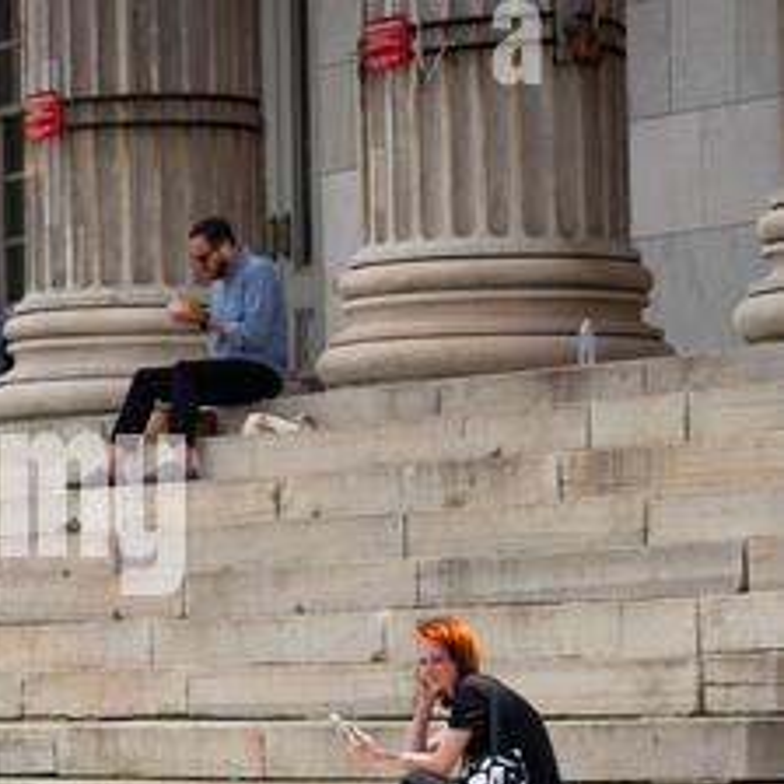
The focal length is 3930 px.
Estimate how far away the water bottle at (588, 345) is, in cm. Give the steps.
Edge pixels: (586, 318), (586, 365)
Real span ≈ 23.2 cm
Span in pixels = 365 - 318 = 47 px
Distance from the camera = focal length × real span / span in pixels = 3930 × 23.2 / 47 = 1939.9 cm
